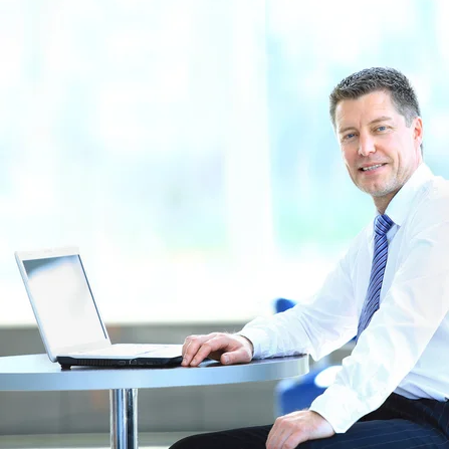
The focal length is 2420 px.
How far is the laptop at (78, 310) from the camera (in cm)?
430.7
